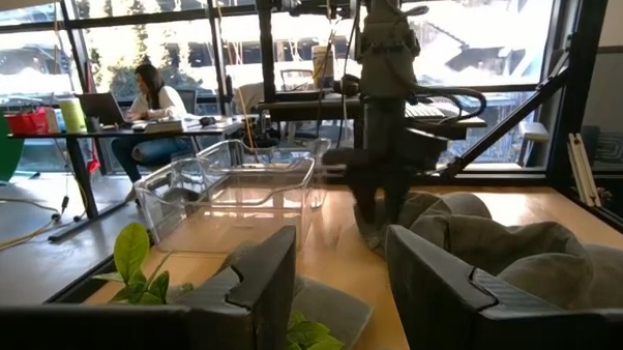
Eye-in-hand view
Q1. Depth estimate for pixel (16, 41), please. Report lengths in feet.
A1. 12.3 ft

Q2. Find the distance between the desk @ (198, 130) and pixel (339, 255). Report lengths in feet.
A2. 5.8 ft

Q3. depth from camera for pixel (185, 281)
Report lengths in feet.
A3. 1.4 ft

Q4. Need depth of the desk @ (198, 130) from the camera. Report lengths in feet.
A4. 6.7 ft

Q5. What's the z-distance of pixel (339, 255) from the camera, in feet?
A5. 1.6 ft

